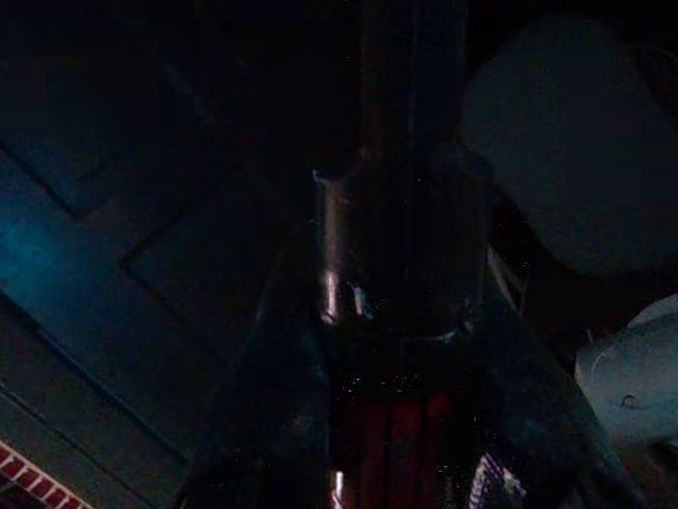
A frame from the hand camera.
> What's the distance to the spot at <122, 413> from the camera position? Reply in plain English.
About 24.6 inches from the camera.
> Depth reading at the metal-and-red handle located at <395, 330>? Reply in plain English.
The metal-and-red handle located at <395, 330> sits about 2.4 inches away.
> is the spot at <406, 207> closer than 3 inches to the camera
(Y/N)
Y.
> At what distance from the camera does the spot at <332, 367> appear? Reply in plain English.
Maybe 2.6 inches.
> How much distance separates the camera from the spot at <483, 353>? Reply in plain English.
Close to 2.5 inches.
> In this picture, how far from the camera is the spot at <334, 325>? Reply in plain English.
That's 2.5 inches.
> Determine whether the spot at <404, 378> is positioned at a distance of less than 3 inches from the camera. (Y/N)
Y.
